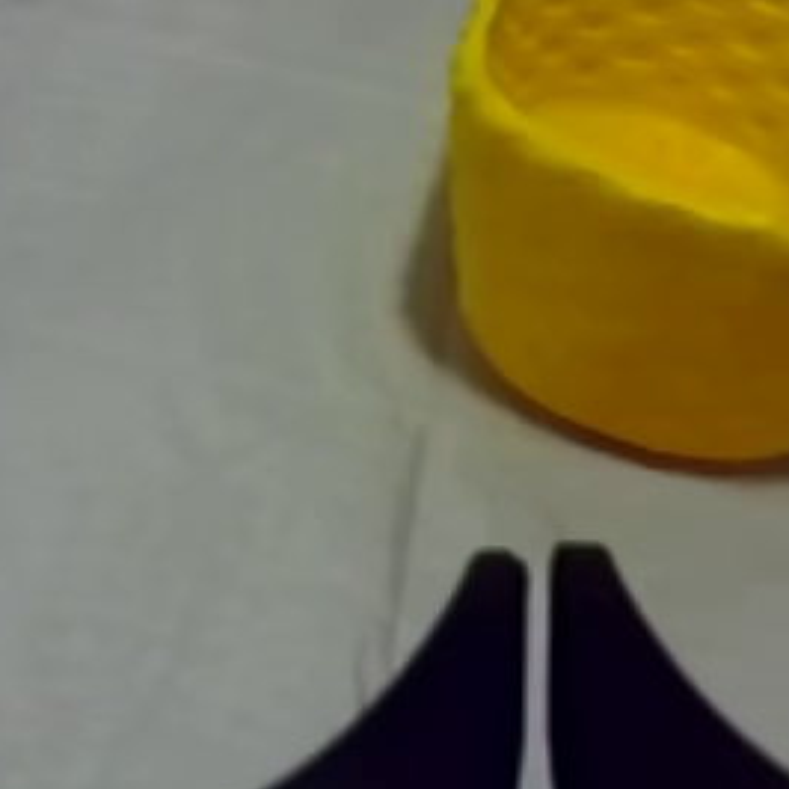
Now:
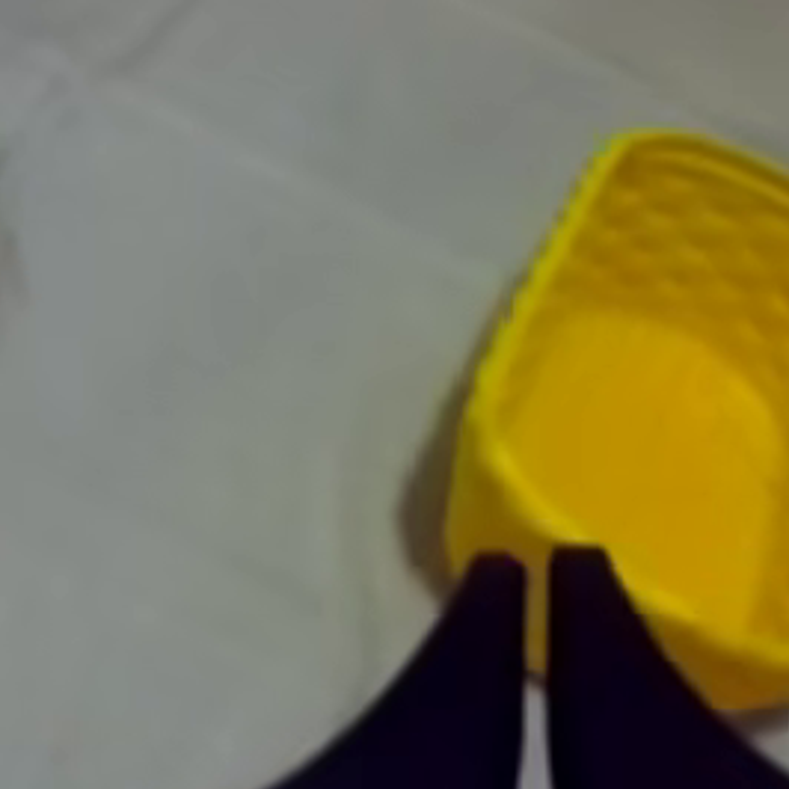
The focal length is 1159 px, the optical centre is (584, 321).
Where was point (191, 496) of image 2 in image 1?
[167, 332]
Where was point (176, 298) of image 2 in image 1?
[114, 161]
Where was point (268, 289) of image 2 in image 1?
[211, 139]
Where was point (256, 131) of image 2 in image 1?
[168, 19]
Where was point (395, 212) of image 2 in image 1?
[328, 60]
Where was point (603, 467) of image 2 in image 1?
hidden
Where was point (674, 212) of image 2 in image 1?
out of view
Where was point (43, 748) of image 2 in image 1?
[38, 622]
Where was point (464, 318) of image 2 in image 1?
[424, 134]
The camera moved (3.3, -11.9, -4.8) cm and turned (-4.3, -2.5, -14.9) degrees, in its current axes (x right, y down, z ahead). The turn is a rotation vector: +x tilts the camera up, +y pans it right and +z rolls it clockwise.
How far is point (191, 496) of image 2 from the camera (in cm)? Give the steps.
Same point in image 1: (167, 332)
Lens distortion: too large to triangulate
Depth by eye ≈ 40.2 cm
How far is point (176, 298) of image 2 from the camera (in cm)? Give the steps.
Same point in image 1: (114, 161)
Lens distortion: too large to triangulate
Depth by eye ≈ 44.5 cm
